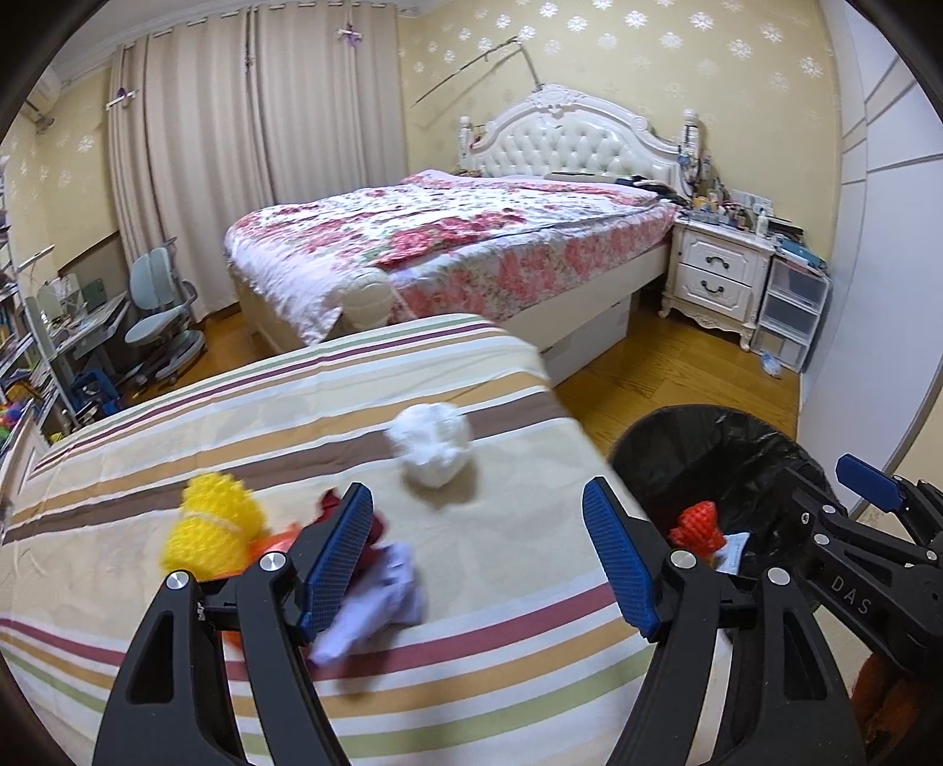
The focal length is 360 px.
[INFO] nearer the camera, the striped tabletop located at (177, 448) or the white wad: white wad
[INFO] grip width for the white wad (cm): 4.6
[INFO] the striped tabletop distance from the white wad located at (431, 442) (cm): 25.6
